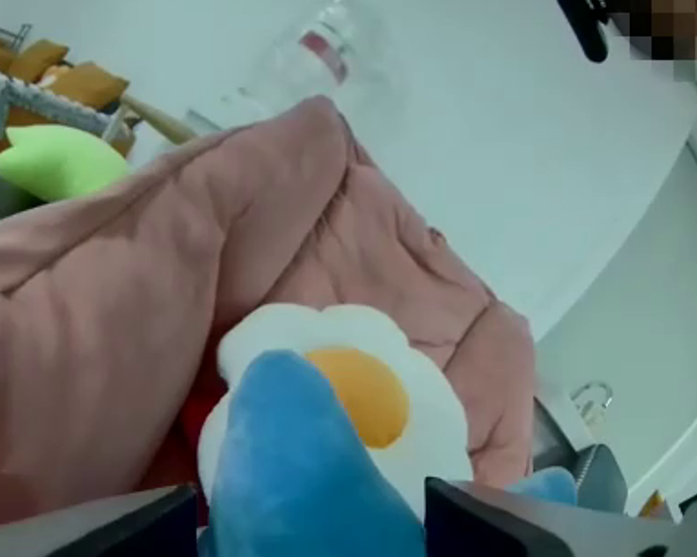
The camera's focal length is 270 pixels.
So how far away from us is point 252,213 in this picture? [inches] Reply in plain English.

11.1 inches or so.

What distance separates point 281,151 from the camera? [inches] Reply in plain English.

12.4 inches.

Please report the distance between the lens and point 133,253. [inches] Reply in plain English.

That's 5.9 inches.

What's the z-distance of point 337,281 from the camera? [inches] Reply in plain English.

16.4 inches from the camera.

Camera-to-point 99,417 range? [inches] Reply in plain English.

About 3.6 inches.

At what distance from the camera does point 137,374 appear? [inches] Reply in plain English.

Its depth is about 5.1 inches.

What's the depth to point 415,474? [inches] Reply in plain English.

I'd estimate 7.8 inches.

